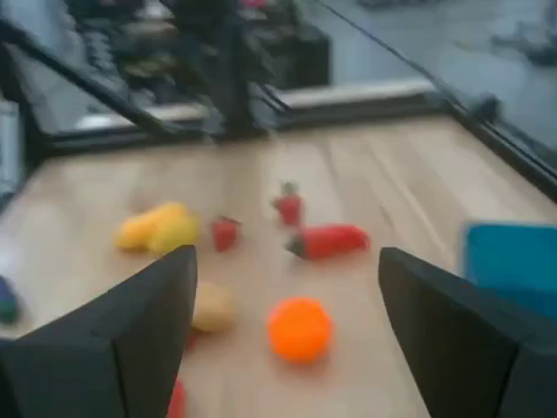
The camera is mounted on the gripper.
- the orange near (x=299, y=329) depth value: 288 millimetres
- range the orange near (x=299, y=329) to the surface at (x=12, y=260): 370 millimetres
- the surface at (x=77, y=265) camera depth: 417 millimetres
